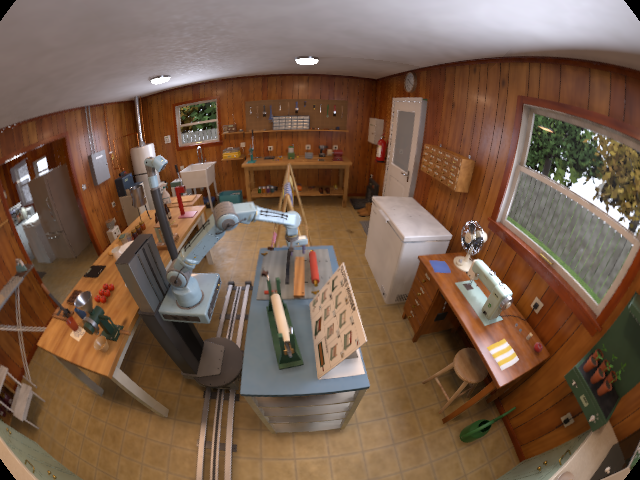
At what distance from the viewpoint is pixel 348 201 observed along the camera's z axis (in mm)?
4627

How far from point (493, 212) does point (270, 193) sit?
142.01 inches

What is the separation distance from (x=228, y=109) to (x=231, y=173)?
50.70 inches

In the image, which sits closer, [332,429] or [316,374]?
[316,374]

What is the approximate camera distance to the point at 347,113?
3948 mm

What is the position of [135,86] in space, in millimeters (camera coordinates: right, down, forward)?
(-2649, -2204, 2080)

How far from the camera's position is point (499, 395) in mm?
1145

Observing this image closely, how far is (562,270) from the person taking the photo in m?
0.885

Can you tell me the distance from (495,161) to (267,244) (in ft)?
9.433

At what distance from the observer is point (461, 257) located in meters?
1.719

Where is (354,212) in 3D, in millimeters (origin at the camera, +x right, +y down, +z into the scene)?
(626, -499, 4190)

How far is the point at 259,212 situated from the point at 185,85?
421.9cm

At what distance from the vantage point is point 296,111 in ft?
12.427

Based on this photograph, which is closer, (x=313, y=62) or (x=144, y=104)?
(x=313, y=62)

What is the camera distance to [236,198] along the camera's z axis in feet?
13.625

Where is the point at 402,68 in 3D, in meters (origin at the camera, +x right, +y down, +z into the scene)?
(1.092, -2.271, 2.376)

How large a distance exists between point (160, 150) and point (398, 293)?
499.2 cm

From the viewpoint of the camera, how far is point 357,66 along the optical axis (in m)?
2.642

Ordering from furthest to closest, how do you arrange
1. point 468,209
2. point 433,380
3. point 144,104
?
1. point 144,104
2. point 468,209
3. point 433,380

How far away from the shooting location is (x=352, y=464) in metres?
1.015

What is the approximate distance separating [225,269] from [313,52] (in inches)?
108.99

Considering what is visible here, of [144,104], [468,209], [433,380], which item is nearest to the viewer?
[433,380]

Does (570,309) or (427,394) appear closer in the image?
(570,309)
